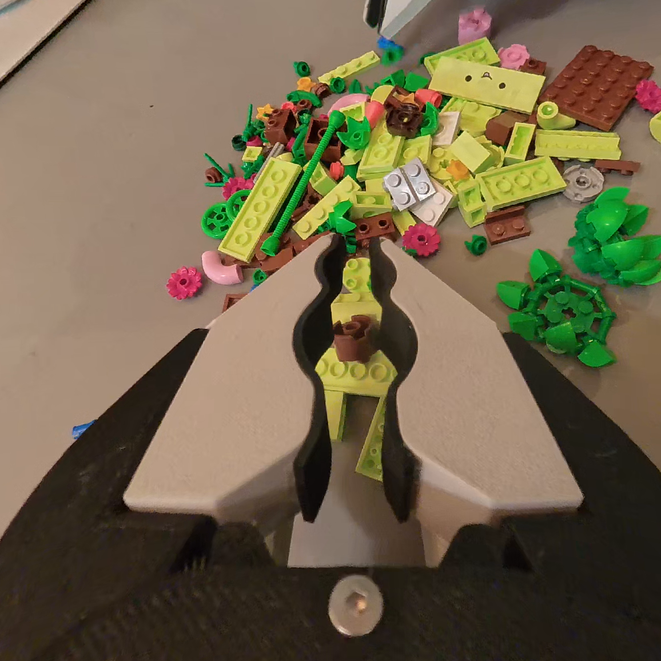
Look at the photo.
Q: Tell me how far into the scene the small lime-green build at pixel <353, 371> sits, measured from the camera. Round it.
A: 16 cm
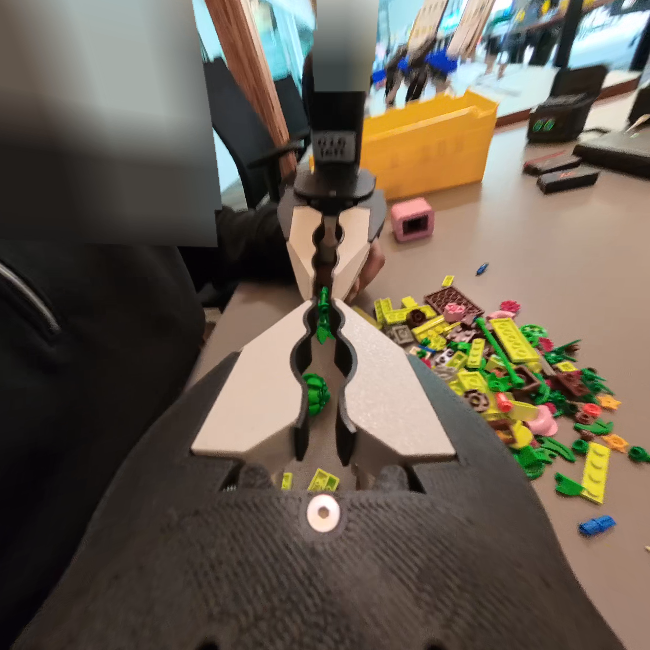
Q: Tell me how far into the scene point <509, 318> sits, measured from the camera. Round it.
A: 23 cm
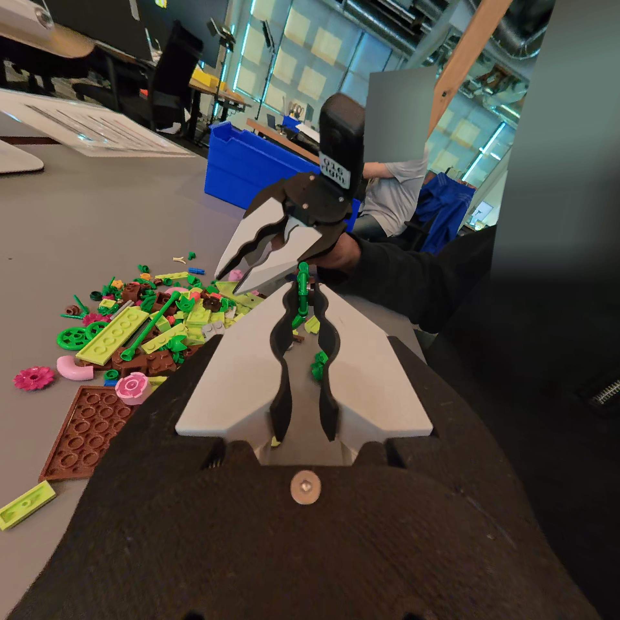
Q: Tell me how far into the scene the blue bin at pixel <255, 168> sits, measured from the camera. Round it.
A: 44 cm
